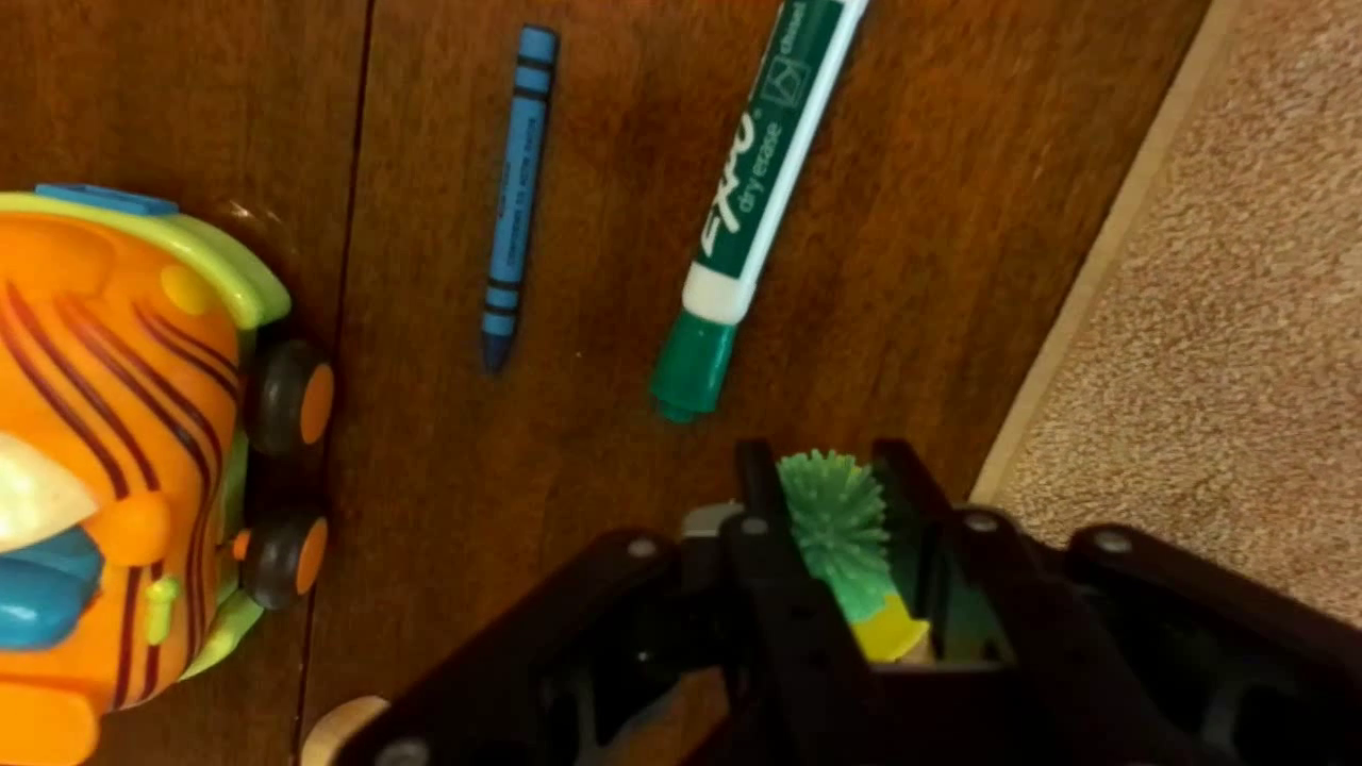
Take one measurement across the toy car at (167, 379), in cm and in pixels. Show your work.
Actual size: about 11.4 cm
Edges: (167, 202), (167, 687)
Size in the image = 687 - 202 = 485 px
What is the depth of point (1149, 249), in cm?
20.4
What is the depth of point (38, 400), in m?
0.147
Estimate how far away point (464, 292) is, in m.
0.203
